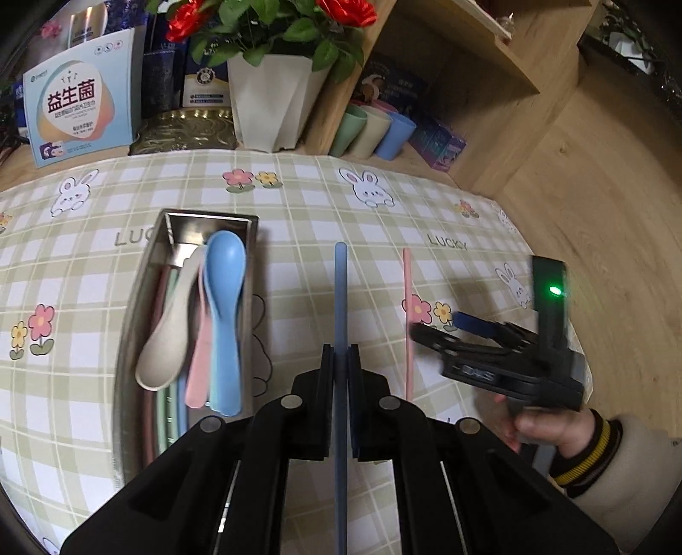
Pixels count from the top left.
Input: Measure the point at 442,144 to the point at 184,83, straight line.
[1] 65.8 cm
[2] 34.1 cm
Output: 1
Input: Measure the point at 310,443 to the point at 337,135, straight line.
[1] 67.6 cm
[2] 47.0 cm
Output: 2
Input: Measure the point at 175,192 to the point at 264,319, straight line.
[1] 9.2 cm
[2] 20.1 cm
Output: 2
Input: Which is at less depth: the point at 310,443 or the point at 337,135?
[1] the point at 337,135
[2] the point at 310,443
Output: 2
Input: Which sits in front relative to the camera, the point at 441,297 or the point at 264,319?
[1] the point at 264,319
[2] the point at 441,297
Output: 1
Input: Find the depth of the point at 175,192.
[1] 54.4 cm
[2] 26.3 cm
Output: 2
